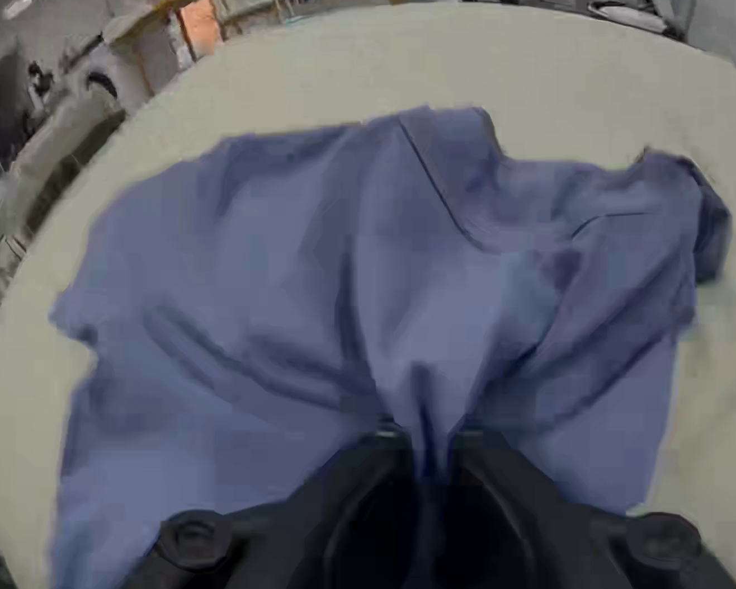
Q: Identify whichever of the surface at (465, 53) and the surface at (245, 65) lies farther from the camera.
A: The surface at (245, 65) is more distant.
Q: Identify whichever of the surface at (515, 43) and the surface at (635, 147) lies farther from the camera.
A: The surface at (515, 43) is more distant.
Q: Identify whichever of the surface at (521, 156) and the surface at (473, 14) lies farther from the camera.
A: The surface at (473, 14) is more distant.
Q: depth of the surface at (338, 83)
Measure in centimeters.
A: About 34.3 cm from the camera.
